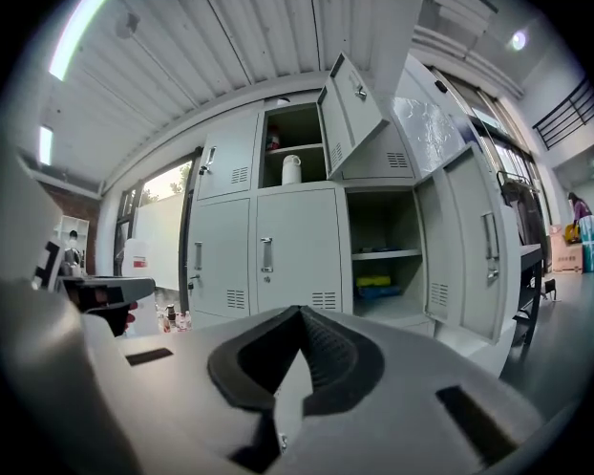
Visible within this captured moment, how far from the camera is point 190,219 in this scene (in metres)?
0.52

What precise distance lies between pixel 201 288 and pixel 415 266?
0.83m

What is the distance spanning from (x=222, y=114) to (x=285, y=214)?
1.69m

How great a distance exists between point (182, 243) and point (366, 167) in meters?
1.75

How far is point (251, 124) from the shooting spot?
537mm

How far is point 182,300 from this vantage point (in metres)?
1.24

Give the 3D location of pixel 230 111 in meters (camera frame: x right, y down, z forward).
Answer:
(-0.721, -1.360, 1.177)

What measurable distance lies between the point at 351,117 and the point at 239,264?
55.6 cm

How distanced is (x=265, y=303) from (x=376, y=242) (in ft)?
2.23

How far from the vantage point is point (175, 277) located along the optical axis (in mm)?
1368

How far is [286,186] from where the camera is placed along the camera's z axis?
46.3cm

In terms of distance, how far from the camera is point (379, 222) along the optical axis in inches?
30.65

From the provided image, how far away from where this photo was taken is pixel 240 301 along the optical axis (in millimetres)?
439

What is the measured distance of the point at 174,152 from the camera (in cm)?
149.1

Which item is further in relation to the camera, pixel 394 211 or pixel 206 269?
pixel 394 211

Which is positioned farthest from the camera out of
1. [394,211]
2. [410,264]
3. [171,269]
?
[171,269]

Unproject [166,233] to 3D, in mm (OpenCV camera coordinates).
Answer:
(-1671, -46, 1482)

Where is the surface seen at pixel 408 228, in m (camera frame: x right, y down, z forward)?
(0.466, -0.035, 0.514)

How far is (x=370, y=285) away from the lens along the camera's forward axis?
24.58 inches

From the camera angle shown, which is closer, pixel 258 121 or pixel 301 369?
pixel 301 369

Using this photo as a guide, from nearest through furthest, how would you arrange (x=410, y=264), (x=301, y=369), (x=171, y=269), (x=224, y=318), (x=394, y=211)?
(x=301, y=369) → (x=224, y=318) → (x=410, y=264) → (x=394, y=211) → (x=171, y=269)

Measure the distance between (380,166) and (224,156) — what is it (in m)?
0.61

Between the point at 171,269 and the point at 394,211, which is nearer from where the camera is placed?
the point at 394,211
